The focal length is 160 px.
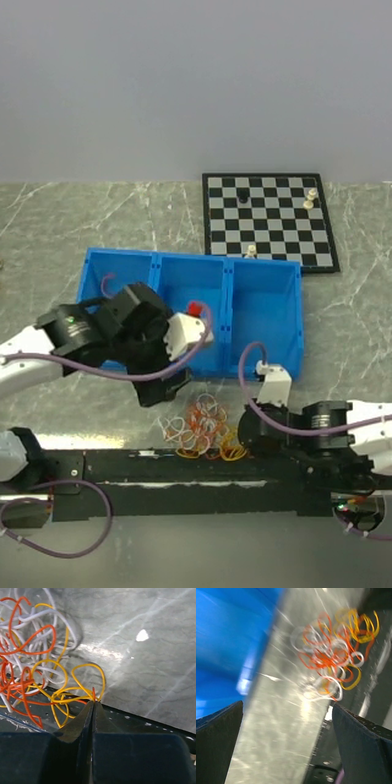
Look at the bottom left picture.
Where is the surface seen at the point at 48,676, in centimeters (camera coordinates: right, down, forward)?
(-5.3, -1.1, 17.2)

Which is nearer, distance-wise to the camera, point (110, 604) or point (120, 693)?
point (110, 604)

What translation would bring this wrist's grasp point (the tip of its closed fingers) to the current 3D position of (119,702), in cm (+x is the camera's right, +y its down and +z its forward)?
(2.4, -0.2, 0.8)

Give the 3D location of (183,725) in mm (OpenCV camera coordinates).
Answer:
(76, 35, 142)

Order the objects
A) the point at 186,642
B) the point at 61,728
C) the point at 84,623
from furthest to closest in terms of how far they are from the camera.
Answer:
the point at 84,623 > the point at 186,642 > the point at 61,728

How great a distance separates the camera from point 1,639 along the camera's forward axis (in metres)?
0.154

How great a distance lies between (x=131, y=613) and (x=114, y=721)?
0.102 meters

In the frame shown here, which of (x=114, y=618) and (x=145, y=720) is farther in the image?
(x=145, y=720)

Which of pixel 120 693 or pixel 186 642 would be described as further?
pixel 120 693

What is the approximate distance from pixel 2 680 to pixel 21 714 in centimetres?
4.8

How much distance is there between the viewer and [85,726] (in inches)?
3.40

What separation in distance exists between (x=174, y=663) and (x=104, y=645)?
61 millimetres

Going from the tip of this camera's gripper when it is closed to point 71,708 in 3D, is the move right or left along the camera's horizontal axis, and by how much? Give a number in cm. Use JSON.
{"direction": "left", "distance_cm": 2.6}

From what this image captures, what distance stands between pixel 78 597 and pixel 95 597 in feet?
0.050

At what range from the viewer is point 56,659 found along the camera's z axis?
166 millimetres

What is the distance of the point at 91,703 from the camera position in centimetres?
13.7

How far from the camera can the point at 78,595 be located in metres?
0.136

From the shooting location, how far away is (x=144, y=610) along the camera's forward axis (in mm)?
123

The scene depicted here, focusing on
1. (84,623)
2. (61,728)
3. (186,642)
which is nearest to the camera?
(61,728)

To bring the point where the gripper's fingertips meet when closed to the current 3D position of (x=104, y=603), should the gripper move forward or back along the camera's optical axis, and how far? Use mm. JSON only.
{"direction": "back", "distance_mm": 18}

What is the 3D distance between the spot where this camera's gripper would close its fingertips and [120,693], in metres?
0.028

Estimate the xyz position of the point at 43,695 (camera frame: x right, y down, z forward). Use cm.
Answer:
(-6.3, 1.1, 18.8)

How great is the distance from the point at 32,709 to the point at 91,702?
99 mm

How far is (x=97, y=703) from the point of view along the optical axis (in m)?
0.135

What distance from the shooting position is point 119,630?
13.5 centimetres

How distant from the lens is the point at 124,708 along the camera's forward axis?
158 mm

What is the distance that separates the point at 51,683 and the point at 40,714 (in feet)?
0.160
